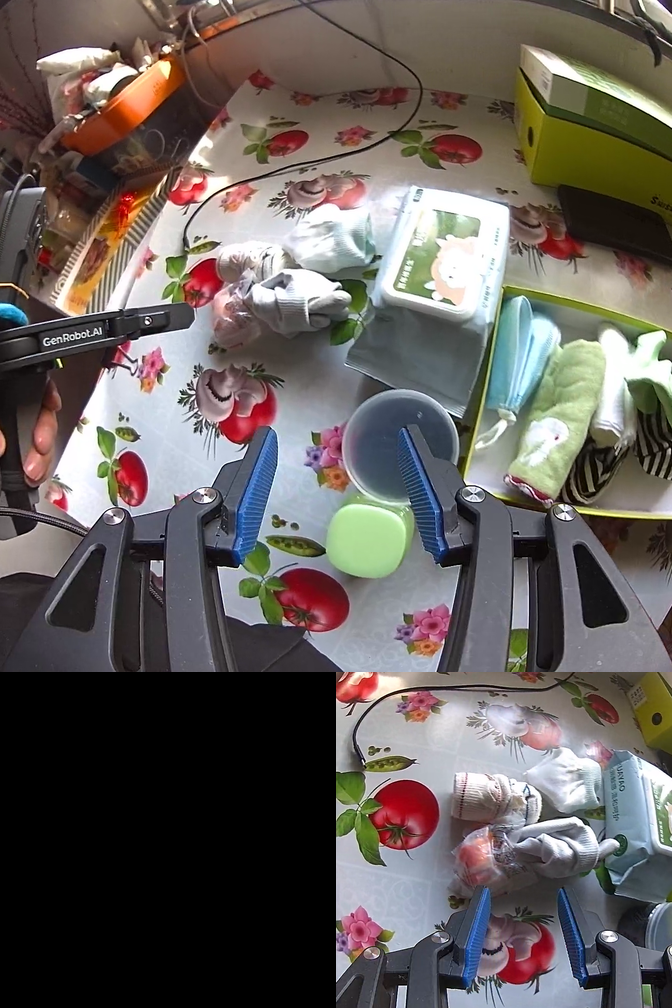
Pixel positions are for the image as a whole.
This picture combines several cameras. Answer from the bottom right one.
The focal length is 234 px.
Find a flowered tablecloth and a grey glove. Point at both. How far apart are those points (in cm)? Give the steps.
Flowered tablecloth: pixel (391, 875), depth: about 17.7 cm
Grey glove: pixel (558, 848), depth: about 18.3 cm
Offset across the image: about 14.4 cm
Depth offset = 18.3 - 17.7 = 0.6 cm
Total distance = sqrt(offset across the image^2 + depth offset^2) = sqrt(14.4^2 + 0.6^2) = 14.4 cm
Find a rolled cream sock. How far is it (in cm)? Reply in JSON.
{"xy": [485, 801], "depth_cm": 18.4}
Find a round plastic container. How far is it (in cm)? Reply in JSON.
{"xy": [656, 926], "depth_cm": 18.9}
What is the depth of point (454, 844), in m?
0.205
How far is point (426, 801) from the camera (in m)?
0.205
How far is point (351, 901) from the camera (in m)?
0.158
